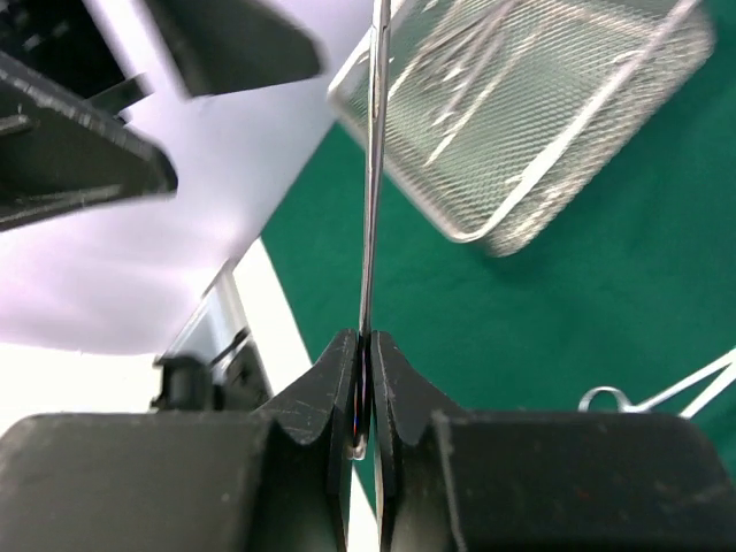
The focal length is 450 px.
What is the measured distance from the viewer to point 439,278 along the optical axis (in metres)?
0.45

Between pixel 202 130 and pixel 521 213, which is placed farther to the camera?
pixel 202 130

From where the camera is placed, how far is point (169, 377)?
49.8 cm

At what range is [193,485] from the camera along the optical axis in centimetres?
3.0

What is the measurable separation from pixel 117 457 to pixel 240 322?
0.69 m

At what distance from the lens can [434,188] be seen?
1.617 ft

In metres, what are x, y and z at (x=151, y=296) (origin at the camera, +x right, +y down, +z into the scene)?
(-0.369, 0.037, 0.775)

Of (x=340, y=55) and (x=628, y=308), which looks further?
(x=340, y=55)

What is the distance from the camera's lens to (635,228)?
337mm

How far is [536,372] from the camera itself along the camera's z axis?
1.170 ft

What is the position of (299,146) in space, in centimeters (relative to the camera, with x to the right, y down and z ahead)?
(-10.4, -20.2, 71.5)

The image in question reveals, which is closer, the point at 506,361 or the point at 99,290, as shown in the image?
the point at 506,361

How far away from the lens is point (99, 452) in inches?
1.24

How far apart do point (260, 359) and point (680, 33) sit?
56.0 cm

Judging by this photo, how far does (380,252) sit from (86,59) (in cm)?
37.0

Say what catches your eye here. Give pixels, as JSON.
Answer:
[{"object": "long clamp", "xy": [370, 174]}]

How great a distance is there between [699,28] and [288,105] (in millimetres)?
503

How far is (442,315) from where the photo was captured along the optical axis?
1.434ft
